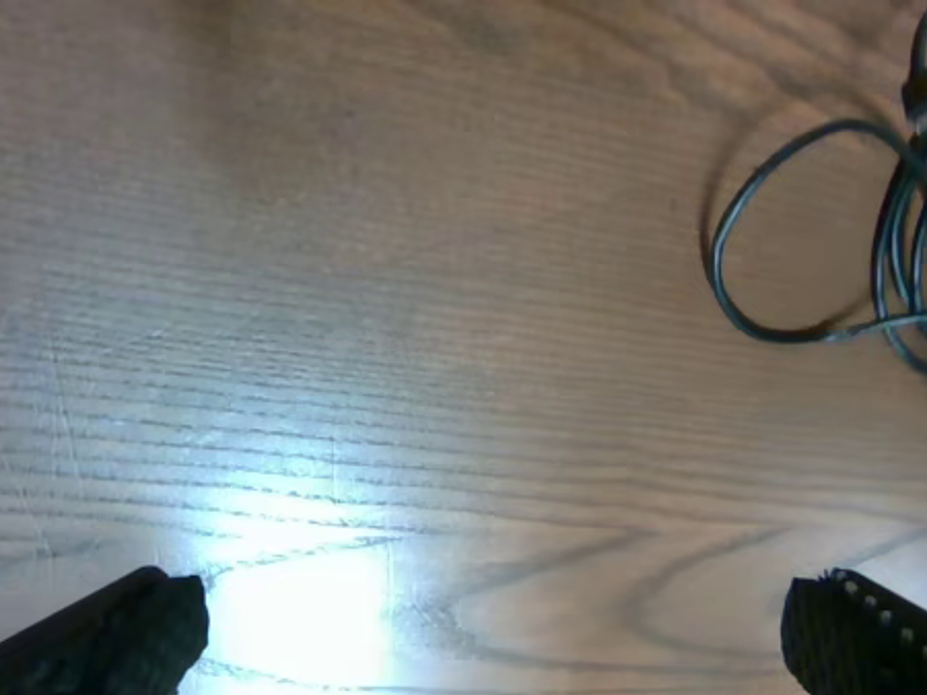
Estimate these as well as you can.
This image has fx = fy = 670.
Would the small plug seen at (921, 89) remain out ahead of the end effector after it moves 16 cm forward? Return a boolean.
true

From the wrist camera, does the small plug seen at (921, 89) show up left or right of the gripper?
right

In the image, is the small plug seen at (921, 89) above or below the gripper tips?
above

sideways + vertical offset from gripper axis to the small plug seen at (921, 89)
17.6 cm to the right, 5.6 cm up

